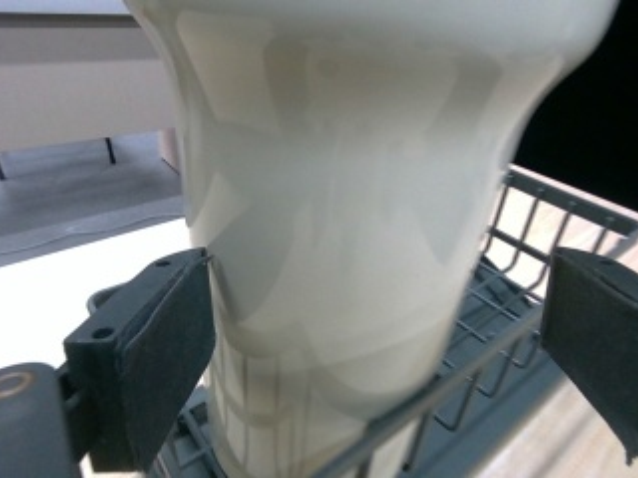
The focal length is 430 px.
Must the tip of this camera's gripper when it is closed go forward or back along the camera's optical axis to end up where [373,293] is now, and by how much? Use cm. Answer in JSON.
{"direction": "back", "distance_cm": 2.2}

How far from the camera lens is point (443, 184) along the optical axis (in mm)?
82

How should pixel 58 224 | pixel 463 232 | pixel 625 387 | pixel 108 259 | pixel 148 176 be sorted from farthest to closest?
1. pixel 148 176
2. pixel 58 224
3. pixel 108 259
4. pixel 463 232
5. pixel 625 387

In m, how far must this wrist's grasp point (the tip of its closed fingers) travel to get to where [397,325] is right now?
0.02

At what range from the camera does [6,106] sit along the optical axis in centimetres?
125.6

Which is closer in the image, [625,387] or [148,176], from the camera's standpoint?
[625,387]

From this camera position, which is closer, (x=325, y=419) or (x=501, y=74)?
(x=501, y=74)

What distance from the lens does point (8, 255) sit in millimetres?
1443

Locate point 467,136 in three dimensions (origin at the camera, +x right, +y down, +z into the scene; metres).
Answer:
(0.027, -0.019, 0.078)

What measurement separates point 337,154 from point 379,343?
0.05m

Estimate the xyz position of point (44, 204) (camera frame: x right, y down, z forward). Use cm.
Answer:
(-105.7, -13.5, 172.9)

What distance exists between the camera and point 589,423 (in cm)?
22.6

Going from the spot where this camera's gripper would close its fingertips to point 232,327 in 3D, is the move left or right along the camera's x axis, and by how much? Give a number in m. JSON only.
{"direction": "left", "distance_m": 0.037}

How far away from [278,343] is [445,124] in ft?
0.20

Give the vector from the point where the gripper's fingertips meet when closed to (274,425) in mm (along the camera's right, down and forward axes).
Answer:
(-28, 42, 2)

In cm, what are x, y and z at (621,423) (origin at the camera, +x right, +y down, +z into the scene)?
(5.1, 3.1, 6.9)

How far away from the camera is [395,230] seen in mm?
84

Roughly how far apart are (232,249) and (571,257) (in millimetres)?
67

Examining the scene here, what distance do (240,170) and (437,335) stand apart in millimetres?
64

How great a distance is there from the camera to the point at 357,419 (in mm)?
111

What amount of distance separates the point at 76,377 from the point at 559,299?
0.09 meters

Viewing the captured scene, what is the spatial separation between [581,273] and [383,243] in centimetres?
3.7

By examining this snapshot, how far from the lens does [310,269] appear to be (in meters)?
0.09

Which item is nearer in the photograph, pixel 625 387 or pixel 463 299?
pixel 625 387

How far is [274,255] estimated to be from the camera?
0.298 ft

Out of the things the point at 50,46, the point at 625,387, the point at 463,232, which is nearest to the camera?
the point at 625,387

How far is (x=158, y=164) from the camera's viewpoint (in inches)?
82.72
